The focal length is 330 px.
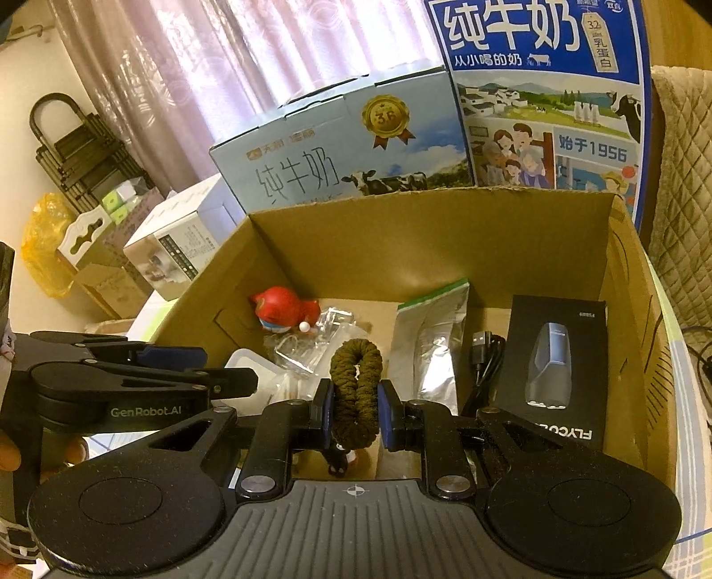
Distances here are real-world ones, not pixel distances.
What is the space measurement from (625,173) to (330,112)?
30.2cm

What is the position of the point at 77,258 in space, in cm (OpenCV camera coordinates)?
(-118.7, -21.3, 104.0)

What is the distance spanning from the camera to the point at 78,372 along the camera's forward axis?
117 millimetres

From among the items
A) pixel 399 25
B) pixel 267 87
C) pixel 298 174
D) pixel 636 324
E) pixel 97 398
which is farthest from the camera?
pixel 267 87

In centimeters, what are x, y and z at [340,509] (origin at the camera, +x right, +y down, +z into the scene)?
(-0.3, 3.5, 5.1)

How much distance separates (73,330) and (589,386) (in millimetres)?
1948

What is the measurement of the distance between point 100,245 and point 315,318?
101.3 centimetres

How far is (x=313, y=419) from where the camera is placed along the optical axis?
0.096 meters

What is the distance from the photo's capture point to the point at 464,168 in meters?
0.321

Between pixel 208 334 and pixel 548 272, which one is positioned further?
pixel 208 334

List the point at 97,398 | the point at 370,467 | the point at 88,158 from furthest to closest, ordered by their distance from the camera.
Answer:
the point at 88,158 > the point at 370,467 > the point at 97,398

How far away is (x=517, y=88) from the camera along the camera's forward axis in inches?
9.88

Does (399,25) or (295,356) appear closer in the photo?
(295,356)

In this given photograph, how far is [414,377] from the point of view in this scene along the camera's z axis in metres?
0.231

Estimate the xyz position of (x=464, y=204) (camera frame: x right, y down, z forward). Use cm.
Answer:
(7.9, -7.5, 22.4)

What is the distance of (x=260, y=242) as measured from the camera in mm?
331

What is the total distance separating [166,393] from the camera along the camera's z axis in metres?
0.129

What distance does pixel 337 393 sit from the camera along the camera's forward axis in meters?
0.134

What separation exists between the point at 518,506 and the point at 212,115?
1.600 m

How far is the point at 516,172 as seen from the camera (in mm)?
330

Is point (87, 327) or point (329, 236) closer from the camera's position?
point (329, 236)

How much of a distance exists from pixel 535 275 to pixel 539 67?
0.203m

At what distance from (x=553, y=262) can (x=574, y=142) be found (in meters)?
0.146
